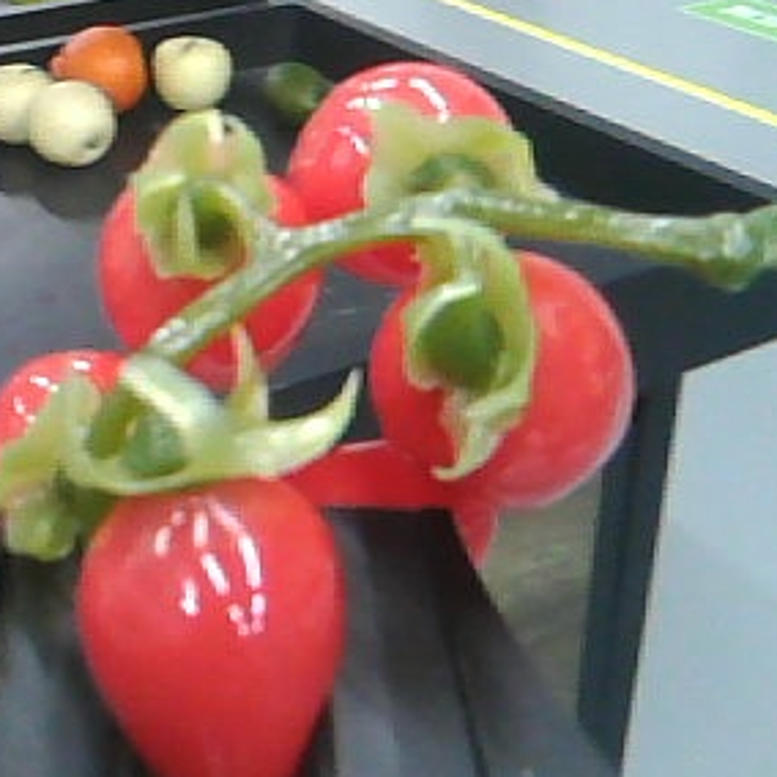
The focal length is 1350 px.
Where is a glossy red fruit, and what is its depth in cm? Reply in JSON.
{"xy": [212, 586], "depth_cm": 8.7}
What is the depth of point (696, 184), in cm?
107.5
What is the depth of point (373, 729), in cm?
8.5
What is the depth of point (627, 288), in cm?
88.4
